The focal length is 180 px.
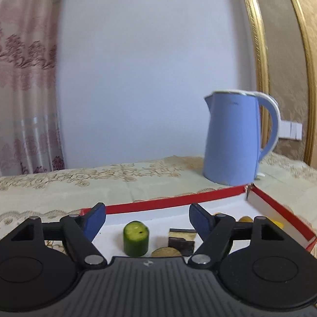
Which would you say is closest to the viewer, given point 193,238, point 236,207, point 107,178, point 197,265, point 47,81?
point 197,265

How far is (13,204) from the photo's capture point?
0.302 meters

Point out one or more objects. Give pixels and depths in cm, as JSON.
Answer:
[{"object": "dark-skinned cut chunk", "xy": [182, 242], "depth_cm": 20.3}]

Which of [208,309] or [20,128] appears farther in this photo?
[20,128]

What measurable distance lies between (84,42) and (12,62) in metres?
0.492

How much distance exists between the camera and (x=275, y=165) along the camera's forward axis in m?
0.565

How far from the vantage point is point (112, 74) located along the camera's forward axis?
999mm

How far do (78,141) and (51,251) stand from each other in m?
1.219

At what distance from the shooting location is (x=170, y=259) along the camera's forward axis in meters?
0.061

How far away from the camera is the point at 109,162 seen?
116.8 centimetres

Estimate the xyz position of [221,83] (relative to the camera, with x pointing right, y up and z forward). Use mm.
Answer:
(357, 421, 920)

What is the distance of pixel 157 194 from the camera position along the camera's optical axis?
38.3 cm

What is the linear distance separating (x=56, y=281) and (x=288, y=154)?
1117mm

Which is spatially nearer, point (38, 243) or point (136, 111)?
point (38, 243)

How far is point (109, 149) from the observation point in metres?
1.144

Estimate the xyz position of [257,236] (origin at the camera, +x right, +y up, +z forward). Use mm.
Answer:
(47, -36, 71)

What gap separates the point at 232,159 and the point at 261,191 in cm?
12.8

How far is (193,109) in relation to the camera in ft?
3.277
